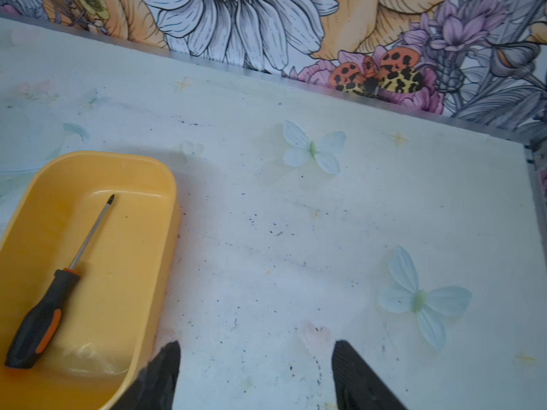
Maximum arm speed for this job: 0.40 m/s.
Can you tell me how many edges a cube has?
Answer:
A cube has twelve edges.
Quick one: depth of the screwdriver at (45, 314)? I need it in centimetres. A rough figure will do.
Answer:
23 cm
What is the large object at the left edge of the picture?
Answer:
A yellow plastic tray
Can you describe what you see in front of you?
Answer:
A yellow tray with a black and orange screwdriver in it sits on a pale surface decorated with butterflies, with a colourful floral pattern behind it and two dark gripper fingers at the bottom.
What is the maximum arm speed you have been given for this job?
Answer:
0.40 m/s
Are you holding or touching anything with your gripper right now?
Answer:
No, the gripper is open and there is nothing between its fingers.
the depth at the bin at (129, 288)? I need it in centimetres. A rough figure will do.
Answer:
27 cm
